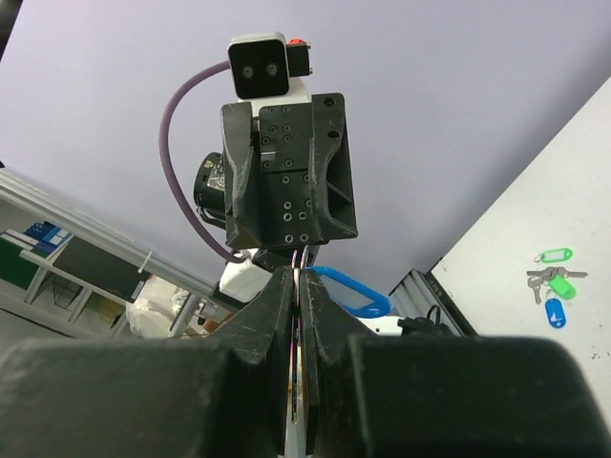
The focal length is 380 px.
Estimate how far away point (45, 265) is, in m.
2.487
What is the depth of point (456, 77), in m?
0.715
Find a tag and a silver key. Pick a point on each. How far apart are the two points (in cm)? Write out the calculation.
Tag: pixel (555, 310), depth ≈ 55.9 cm
Silver key: pixel (536, 281), depth ≈ 61.1 cm
Gap across the image ≈ 3.6 cm
Depth gap = 61.1 - 55.9 = 5.2 cm
Total distance = sqrt(gap across the image^2 + depth gap^2) = sqrt(3.6^2 + 5.2^2) = 6.3 cm
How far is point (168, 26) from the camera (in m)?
0.638
